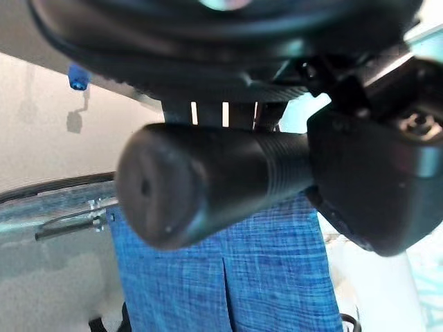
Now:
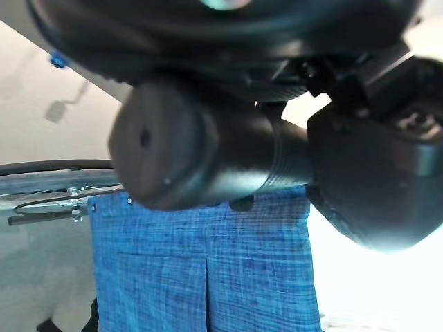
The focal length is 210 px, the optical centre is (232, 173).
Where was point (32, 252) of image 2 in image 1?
[105, 245]
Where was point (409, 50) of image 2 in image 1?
on the gripper
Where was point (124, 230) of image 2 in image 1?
hidden
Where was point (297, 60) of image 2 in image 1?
on the gripper
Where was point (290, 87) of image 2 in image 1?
on the gripper
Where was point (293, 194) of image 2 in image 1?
hidden
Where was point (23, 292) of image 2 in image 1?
[110, 275]
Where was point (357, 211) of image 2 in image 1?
on the gripper
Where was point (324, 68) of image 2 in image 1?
on the gripper
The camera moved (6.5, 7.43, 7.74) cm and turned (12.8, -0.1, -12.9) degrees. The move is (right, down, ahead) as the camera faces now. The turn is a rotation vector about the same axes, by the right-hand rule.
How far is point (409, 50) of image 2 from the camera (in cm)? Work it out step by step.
In image 1: it moves with the camera, so can't triangulate
Estimated depth ≈ 5.5 cm
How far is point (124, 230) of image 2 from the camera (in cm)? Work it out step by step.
In image 1: hidden, so can't triangulate
Estimated depth ≈ 25.4 cm
